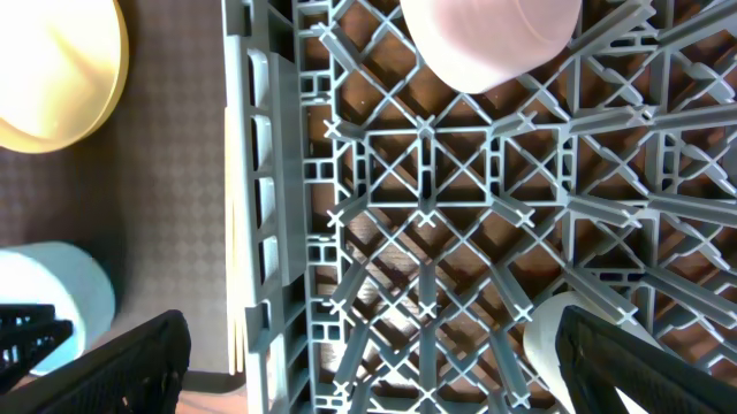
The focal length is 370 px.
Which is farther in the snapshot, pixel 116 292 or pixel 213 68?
pixel 116 292

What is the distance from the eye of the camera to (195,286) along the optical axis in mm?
341

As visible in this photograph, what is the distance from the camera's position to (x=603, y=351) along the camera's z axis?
0.252ft

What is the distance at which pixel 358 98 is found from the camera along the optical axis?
290mm

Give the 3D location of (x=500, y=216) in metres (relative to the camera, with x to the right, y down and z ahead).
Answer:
(0.103, 0.009, 0.285)

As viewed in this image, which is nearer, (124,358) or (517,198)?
(124,358)

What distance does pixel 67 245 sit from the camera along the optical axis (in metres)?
0.337

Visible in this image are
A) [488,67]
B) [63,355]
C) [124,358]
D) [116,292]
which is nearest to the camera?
[124,358]

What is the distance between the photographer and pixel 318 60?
291 mm

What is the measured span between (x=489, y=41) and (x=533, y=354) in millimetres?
215

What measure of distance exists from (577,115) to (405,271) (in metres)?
0.172

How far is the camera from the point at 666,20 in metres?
0.243

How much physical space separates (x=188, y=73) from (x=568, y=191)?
0.318 metres

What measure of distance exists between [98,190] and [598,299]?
1.367 feet

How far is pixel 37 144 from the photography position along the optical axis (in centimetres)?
33.8

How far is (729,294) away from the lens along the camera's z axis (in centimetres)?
26.8

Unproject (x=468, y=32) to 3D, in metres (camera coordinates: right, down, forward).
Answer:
(0.050, -0.084, 0.182)

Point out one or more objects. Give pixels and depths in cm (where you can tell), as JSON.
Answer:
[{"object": "cup", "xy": [553, 334]}, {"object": "pink bowl", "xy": [489, 33], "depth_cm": 18.0}]
